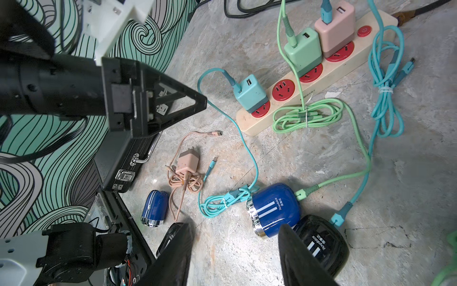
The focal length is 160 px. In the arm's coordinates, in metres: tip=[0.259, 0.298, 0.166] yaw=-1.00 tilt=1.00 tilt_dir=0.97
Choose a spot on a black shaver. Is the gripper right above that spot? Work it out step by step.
Black shaver: at (319, 245)
Spot straight below the gripper: (295, 226)
Error right in the picture ≈ 0.029 m
Error up in the picture ≈ -0.018 m
Picture right, in the arm's axes = (cos(yaw), sin(yaw)) = (cos(-1.00), sin(-1.00)) = (0.540, -0.841)
Picture up, in the arm's axes = (-sin(yaw), cos(yaw)) = (0.841, 0.540)
Move = error right · picture right + error up · picture up = 0.029 · (0.540, -0.841) + (-0.018) · (0.841, 0.540) = (0.001, -0.034) m
New position = tip + move = (0.259, 0.298) + (0.001, -0.034) = (0.260, 0.264) m
Length of the move = √(0.001² + (-0.034)²) = 0.034 m
Lined up (within 0.02 m)? 0.034 ≥ 0.02, so no
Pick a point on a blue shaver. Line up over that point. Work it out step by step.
Blue shaver: at (274, 208)
Spot straight below the gripper: (295, 226)
Error right in the picture ≈ -0.016 m
Error up in the picture ≈ 0.020 m
Picture right, in the arm's axes = (cos(yaw), sin(yaw)) = (cos(-1.00), sin(-1.00)) = (0.540, -0.841)
Picture up, in the arm's axes = (-sin(yaw), cos(yaw)) = (0.841, 0.540)
Move = error right · picture right + error up · picture up = -0.016 · (0.540, -0.841) + 0.020 · (0.841, 0.540) = (0.008, 0.024) m
New position = tip + move = (0.259, 0.298) + (0.008, 0.024) = (0.267, 0.322) m
Length of the move = √(0.008² + 0.024²) = 0.025 m
Lined up already (within 0.02 m)? 0.025 ≥ 0.02, so no
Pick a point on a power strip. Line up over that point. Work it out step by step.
Power strip: at (249, 122)
Spot straight below the gripper: (295, 226)
Error right in the picture ≈ -0.046 m
Error up in the picture ≈ 0.151 m
Picture right, in the arm's axes = (cos(yaw), sin(yaw)) = (cos(-1.00), sin(-1.00)) = (0.540, -0.841)
Picture up, in the arm's axes = (-sin(yaw), cos(yaw)) = (0.841, 0.540)
Move = error right · picture right + error up · picture up = -0.046 · (0.540, -0.841) + 0.151 · (0.841, 0.540) = (0.102, 0.120) m
New position = tip + move = (0.259, 0.298) + (0.102, 0.120) = (0.361, 0.418) m
Length of the move = √(0.102² + 0.120²) = 0.157 m
Lined up already (within 0.02 m)? 0.157 ≥ 0.02, so no
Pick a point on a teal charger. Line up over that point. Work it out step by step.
Teal charger: at (249, 93)
Spot straight below the gripper: (295, 226)
Error right in the picture ≈ -0.024 m
Error up in the picture ≈ 0.170 m
Picture right, in the arm's axes = (cos(yaw), sin(yaw)) = (cos(-1.00), sin(-1.00)) = (0.540, -0.841)
Picture up, in the arm's axes = (-sin(yaw), cos(yaw)) = (0.841, 0.540)
Move = error right · picture right + error up · picture up = -0.024 · (0.540, -0.841) + 0.170 · (0.841, 0.540) = (0.130, 0.112) m
New position = tip + move = (0.259, 0.298) + (0.130, 0.112) = (0.389, 0.410) m
Length of the move = √(0.130² + 0.112²) = 0.172 m
Lined up already (within 0.02 m)? 0.172 ≥ 0.02, so no
